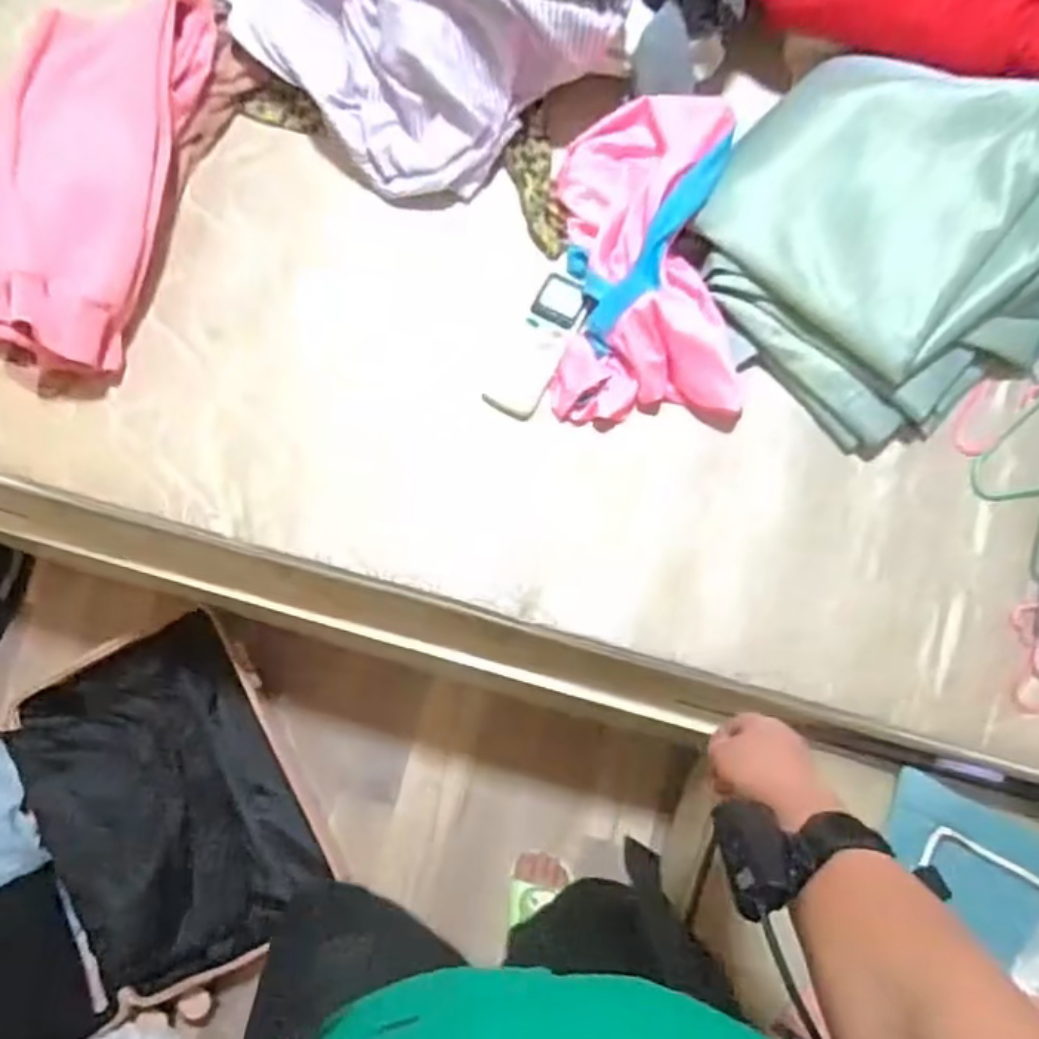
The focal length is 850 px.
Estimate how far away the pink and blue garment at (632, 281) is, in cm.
85.5
